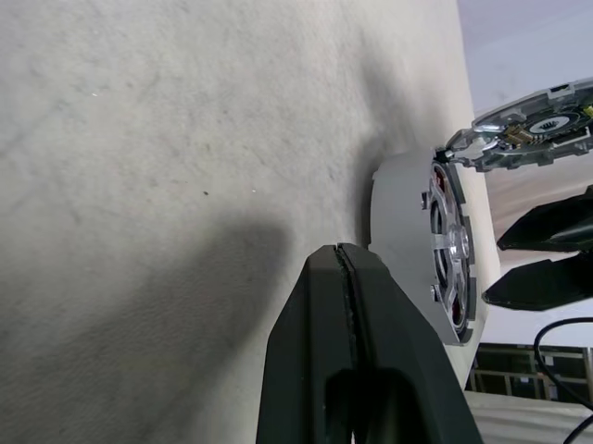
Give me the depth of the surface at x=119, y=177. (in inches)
2.7

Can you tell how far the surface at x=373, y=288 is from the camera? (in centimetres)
7.2

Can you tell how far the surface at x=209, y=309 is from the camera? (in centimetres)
8.4

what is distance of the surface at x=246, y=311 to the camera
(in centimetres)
9.3

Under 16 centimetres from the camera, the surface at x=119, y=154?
Yes.

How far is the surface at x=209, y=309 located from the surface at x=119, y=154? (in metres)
0.038

